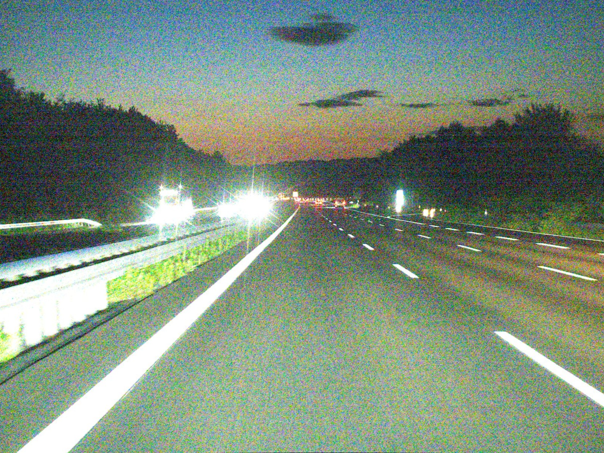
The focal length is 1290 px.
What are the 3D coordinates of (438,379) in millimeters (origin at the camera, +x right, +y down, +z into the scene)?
(1211, 1348, 11461)

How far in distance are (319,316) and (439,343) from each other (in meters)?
3.55

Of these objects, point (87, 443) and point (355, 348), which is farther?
point (355, 348)

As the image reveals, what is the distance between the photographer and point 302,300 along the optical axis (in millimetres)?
20693

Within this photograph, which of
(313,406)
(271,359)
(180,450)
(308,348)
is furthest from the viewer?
(308,348)

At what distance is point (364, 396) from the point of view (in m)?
10.5

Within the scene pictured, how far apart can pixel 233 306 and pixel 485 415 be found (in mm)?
10095

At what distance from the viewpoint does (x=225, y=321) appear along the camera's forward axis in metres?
16.8

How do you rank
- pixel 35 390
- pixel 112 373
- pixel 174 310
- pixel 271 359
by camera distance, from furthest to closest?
pixel 174 310 → pixel 271 359 → pixel 112 373 → pixel 35 390

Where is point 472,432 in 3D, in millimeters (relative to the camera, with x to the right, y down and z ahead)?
(1166, 1396, 8816)

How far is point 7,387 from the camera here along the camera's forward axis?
11.1 meters

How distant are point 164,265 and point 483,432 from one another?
57.7 ft

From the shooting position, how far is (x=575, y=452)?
322 inches

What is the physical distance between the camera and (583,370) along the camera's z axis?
12246mm

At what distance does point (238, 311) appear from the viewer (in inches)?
729

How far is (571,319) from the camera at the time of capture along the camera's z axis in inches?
694

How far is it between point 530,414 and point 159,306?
10.3 metres

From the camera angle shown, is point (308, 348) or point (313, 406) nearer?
point (313, 406)

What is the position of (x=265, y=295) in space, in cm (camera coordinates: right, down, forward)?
(-60, 115, 2157)

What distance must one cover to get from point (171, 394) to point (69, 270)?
23.4 feet

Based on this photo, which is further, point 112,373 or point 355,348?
point 355,348

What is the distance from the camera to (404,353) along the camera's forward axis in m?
13.5

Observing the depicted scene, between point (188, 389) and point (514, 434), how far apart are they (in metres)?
3.27
